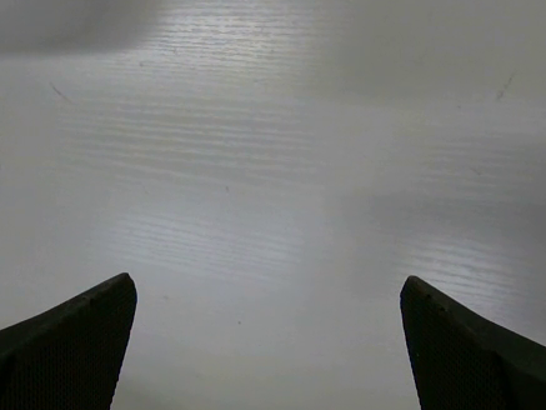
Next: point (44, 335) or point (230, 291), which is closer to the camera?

Point (44, 335)

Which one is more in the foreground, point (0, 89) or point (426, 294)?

Point (426, 294)

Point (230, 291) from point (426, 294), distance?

~19.4 cm

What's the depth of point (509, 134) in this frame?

~23.4 cm

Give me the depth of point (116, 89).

~28.3 cm

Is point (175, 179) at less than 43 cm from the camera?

Yes

